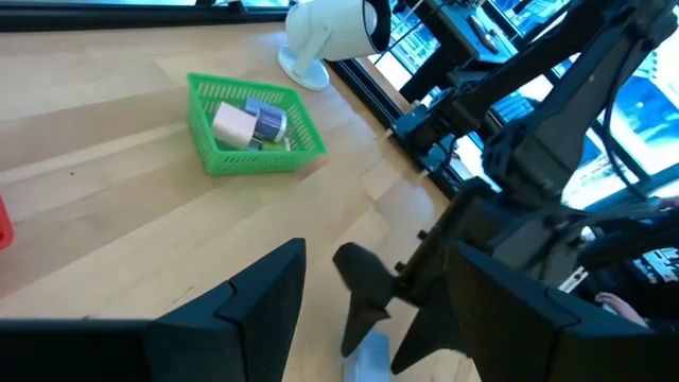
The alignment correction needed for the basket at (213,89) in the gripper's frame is 16.5 cm to the left and 3.4 cm up.
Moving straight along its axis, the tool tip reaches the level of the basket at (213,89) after 32.8 cm.
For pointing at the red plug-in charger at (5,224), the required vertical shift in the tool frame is down.
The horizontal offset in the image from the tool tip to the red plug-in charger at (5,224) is 22.6 cm to the left.
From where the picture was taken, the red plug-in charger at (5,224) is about 21.7 cm away.
